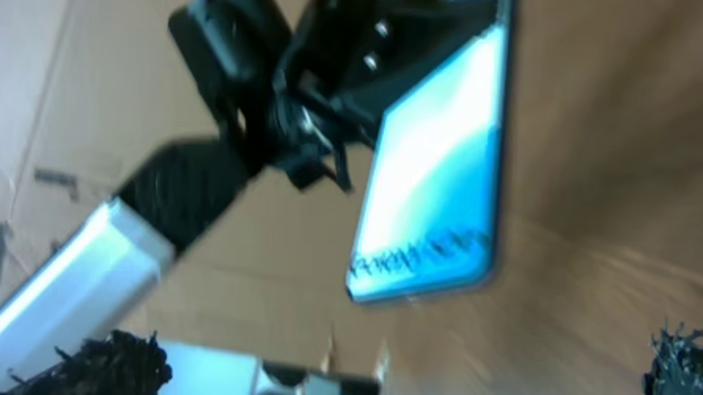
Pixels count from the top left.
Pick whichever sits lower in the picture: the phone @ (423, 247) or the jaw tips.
the jaw tips

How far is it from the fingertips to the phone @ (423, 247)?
approx 0.084 m

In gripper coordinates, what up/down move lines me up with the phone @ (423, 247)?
0.026 m down

